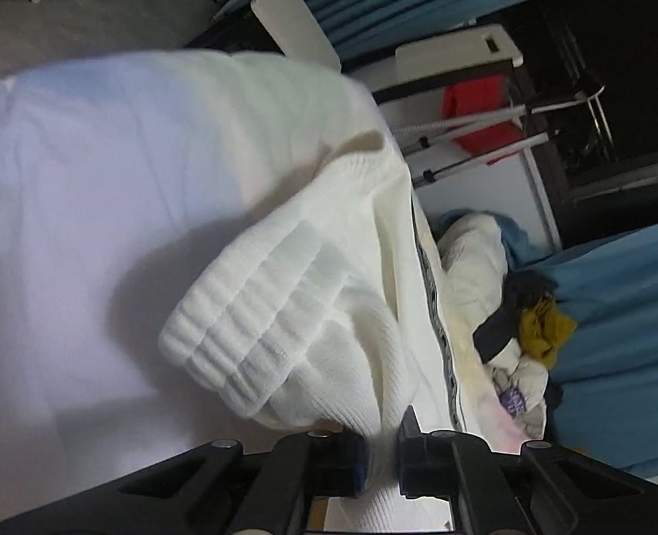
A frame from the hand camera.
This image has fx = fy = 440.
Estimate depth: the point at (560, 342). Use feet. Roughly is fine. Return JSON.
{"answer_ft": 5}
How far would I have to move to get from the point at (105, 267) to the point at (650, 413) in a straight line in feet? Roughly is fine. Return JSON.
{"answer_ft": 7}
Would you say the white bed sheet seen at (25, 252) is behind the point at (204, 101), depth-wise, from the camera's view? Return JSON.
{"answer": false}
